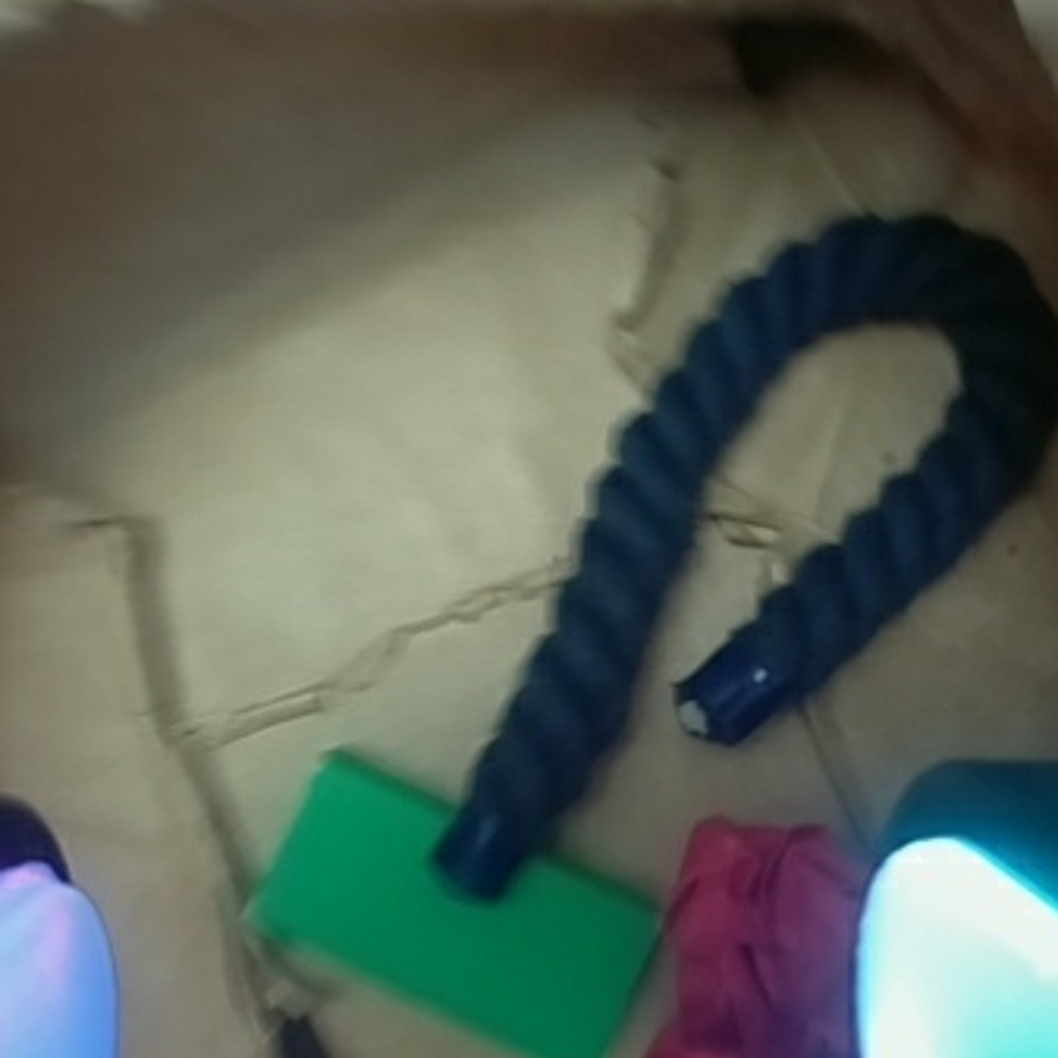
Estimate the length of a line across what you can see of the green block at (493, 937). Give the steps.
True size ≈ 6.2 cm
Edge pixels: (286, 835), (629, 1004)
Apparent size = sqrt((629 - 286)^2 + (1004 - 835)^2) = 382 px
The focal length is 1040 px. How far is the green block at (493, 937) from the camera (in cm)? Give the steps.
Distance from the camera = focal length * true size / apparent size = 1040 * 6.2 / 382 = 16.9 cm
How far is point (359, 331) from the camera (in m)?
0.195
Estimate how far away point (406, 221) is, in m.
0.196
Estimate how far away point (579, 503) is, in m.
0.188
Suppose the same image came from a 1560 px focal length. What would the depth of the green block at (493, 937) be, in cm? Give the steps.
Distance from the camera = focal length * true size / apparent size = 1560 * 6.2 / 382 = 25.3 cm
